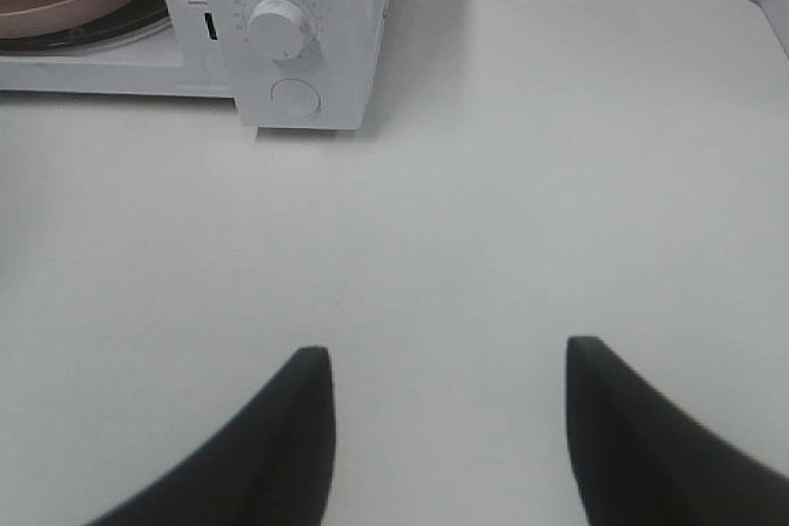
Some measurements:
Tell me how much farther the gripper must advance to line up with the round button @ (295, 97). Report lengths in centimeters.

39.6 centimeters

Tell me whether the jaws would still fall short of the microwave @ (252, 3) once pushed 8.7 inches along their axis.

yes

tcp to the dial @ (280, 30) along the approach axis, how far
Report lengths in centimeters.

35.3 centimeters

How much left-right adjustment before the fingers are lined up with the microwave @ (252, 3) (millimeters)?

114 millimeters to the left

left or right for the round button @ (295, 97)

left

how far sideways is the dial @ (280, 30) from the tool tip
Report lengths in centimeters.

9.6 centimeters to the left

